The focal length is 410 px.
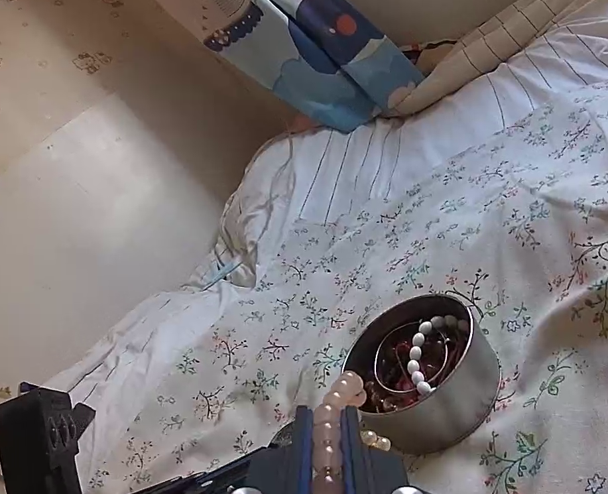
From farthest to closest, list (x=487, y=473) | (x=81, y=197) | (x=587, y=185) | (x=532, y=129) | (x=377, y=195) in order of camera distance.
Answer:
1. (x=81, y=197)
2. (x=377, y=195)
3. (x=532, y=129)
4. (x=587, y=185)
5. (x=487, y=473)

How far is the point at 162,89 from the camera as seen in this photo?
3.869 ft

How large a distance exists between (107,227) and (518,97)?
915 mm

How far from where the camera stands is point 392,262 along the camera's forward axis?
0.438 metres

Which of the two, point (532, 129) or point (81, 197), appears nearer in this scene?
point (532, 129)

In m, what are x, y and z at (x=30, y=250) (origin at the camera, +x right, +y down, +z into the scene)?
(-0.635, -0.022, 0.800)

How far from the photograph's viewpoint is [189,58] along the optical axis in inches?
50.84

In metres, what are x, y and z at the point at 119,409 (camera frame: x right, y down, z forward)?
(-0.260, 0.214, 0.493)

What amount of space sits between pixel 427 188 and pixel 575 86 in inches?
10.70

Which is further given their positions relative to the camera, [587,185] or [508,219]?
[508,219]

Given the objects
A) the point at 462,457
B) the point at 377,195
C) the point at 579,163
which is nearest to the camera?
the point at 462,457

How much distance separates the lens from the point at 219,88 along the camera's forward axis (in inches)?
51.77

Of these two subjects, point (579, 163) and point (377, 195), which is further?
point (377, 195)

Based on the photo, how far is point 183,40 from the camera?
127.7cm

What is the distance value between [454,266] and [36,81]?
1205 mm

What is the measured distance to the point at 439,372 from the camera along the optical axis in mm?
232

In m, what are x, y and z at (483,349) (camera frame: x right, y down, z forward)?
(0.106, 0.058, 0.221)

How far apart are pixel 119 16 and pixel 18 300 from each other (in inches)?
41.00

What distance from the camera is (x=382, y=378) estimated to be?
27.1 cm

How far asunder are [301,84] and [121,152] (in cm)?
50.7

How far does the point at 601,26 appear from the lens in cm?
44.8

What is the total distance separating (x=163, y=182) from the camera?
106.8cm

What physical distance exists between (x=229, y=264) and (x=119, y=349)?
0.977 feet
